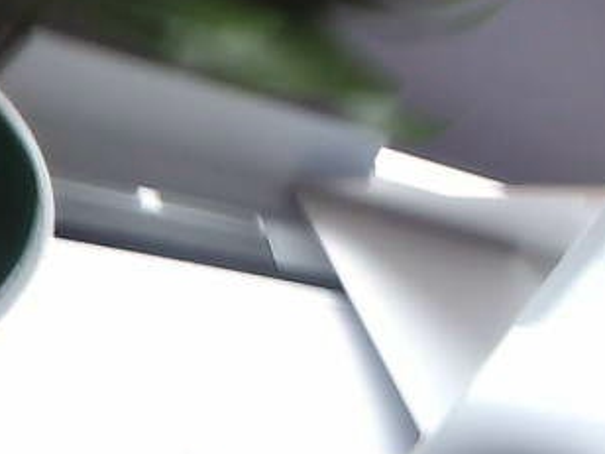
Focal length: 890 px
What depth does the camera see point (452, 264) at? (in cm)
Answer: Its depth is about 60.6 centimetres.
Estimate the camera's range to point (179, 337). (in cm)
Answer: About 43.4 centimetres.
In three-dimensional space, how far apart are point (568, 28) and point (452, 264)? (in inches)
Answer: approx 7.0 inches
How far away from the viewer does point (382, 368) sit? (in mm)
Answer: Point (382, 368) sits about 490 millimetres away.
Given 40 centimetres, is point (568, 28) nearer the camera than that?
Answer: No
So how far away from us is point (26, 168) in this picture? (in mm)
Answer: 252 millimetres.
